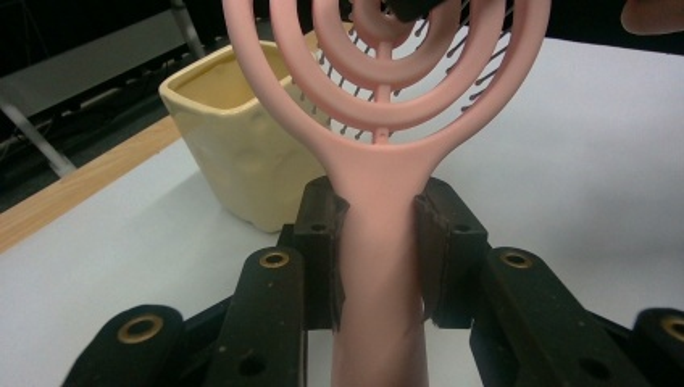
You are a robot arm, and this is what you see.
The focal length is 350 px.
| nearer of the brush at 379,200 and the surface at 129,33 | The brush at 379,200. |
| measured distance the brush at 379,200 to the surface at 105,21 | 1773 mm. |
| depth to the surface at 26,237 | 329 mm. |
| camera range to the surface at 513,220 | 252 mm. |
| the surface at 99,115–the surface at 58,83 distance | 424 mm. |
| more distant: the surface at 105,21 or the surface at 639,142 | The surface at 105,21. |
